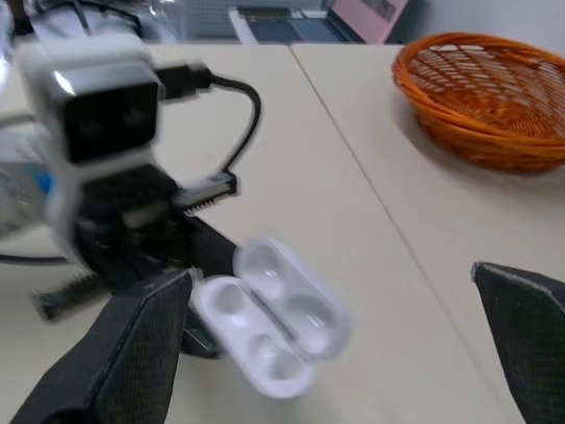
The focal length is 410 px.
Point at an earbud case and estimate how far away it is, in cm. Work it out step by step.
Location: (273, 316)
Edges: (232, 357), (313, 279)
Size in the image = √((313 − 232)² + (357 − 279)²) = 112 px
True size ≈ 4.0 cm
Distance = focal length × true size ÷ size in the image = 410 × 4.0 ÷ 112 = 14.6 cm
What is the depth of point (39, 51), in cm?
16.6
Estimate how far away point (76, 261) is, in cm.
20.7
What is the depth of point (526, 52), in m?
0.591
